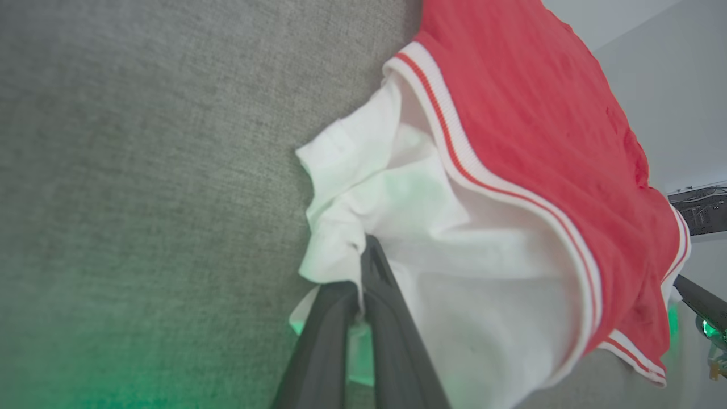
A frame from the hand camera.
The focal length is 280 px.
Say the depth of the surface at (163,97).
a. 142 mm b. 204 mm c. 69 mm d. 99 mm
c
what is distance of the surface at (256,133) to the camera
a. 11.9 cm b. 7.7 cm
b
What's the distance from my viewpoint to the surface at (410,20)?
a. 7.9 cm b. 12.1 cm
b
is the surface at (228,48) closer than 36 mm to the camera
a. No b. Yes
a
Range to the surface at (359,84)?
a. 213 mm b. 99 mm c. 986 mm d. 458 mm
b
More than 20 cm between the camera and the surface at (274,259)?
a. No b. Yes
a
